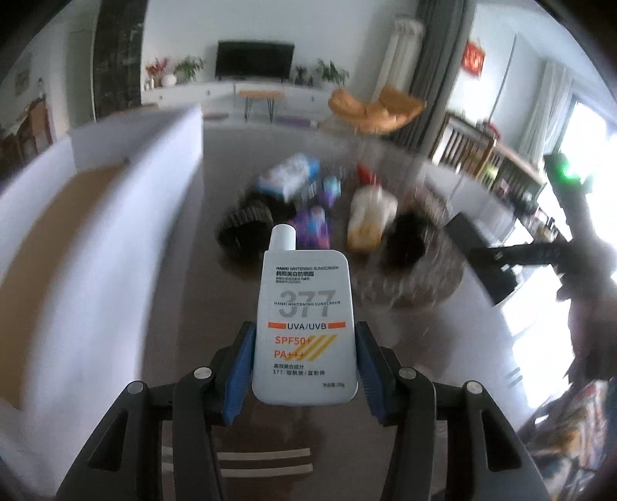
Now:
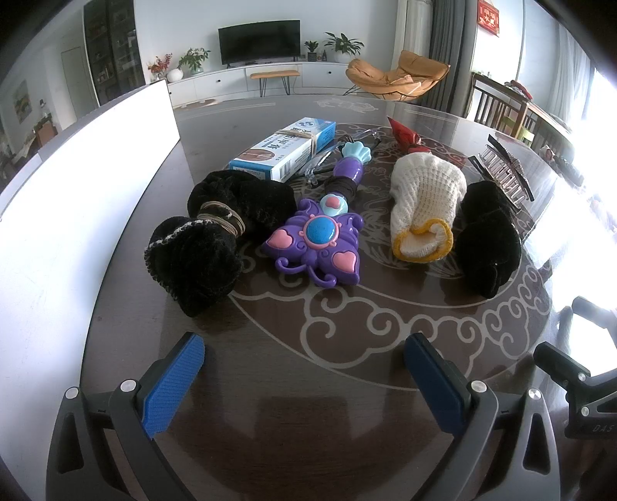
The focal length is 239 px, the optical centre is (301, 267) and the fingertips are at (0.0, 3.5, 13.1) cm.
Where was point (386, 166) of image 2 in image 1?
[349, 196]
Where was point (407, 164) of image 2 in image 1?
[361, 195]
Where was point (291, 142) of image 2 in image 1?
[292, 172]
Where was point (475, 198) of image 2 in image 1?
[402, 217]
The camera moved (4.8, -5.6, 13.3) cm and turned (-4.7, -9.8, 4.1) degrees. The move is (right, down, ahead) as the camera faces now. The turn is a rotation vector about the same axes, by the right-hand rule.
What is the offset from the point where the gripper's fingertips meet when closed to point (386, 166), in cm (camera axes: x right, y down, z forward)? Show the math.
Match in image 1: (349, 196)
Lens distortion: too large to triangulate
Estimated depth ≈ 21.9 cm
Right of the camera ≈ 8.8 cm
Down from the camera ≈ -10.5 cm
From the fingertips = (right, down, depth) − fingertips = (8.8, -10.5, 21.9) − (0.0, 3.5, 13.1) = (8.8, -14.0, 8.8) cm
Between the fingers? no
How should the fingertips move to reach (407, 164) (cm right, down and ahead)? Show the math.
Match in image 1: (361, 195)
Lens distortion: too large to triangulate
Estimated depth ≈ 15.2 cm
Right of the camera ≈ 7.9 cm
Down from the camera ≈ -7.7 cm
From the fingertips = (right, down, depth) − fingertips = (7.9, -7.7, 15.2) − (0.0, 3.5, 13.1) = (7.9, -11.2, 2.1) cm
Between the fingers? no
